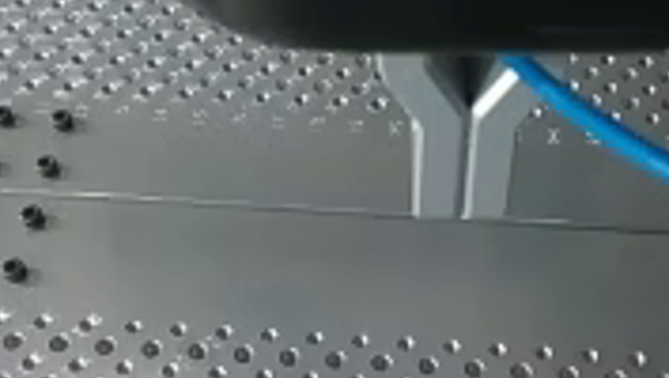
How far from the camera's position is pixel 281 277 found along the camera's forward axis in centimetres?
52.2

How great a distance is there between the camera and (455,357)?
0.496 m

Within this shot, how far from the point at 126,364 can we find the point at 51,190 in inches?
4.13

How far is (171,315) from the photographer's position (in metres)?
0.511

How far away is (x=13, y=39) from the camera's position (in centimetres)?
61.9

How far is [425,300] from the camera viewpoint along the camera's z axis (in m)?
0.515

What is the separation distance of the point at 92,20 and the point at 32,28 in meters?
0.032

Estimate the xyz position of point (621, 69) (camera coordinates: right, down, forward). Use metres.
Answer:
(0.151, -0.063, 0.599)

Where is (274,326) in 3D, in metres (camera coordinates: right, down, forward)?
(-0.026, 0.060, 0.507)

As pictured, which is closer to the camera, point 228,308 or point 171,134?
point 228,308

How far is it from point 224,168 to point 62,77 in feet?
0.354

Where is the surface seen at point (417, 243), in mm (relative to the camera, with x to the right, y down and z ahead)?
(39, 25, 533)

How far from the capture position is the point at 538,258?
0.527 meters

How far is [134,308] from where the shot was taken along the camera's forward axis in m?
0.514

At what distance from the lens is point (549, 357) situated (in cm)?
49.6

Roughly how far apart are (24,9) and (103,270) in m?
0.184

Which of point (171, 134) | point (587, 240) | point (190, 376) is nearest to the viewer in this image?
point (190, 376)

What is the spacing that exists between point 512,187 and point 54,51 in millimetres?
253

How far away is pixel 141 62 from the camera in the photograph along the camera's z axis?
0.607m

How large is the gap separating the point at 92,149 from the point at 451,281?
0.190 meters

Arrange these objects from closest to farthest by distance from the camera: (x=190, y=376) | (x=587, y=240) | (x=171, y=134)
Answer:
(x=190, y=376)
(x=587, y=240)
(x=171, y=134)

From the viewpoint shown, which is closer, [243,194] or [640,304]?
[640,304]

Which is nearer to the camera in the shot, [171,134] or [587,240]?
[587,240]
